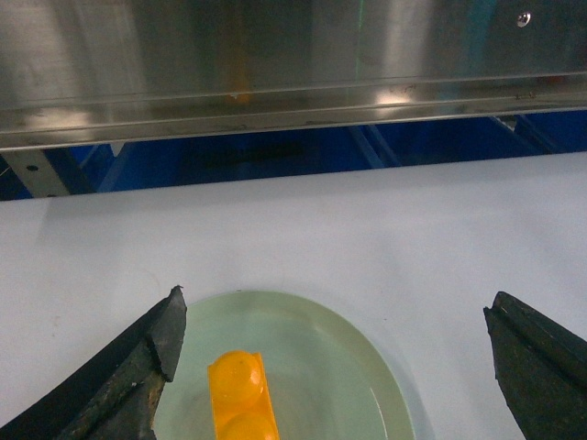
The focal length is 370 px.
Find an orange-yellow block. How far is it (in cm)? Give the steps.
Position in the image: (240, 397)
Endpoints: (211, 401), (268, 393)
Apparent span = √((268 - 211)² + (401 - 393)²) = 58 px
Real span ≈ 2.9 cm
Depth = focal length · real span / apparent span = 370 · 2.9 / 58 = 18.5 cm
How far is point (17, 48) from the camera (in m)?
0.23
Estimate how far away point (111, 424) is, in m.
0.06
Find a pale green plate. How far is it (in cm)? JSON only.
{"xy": [348, 358], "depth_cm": 24.0}
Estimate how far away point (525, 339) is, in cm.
8.5
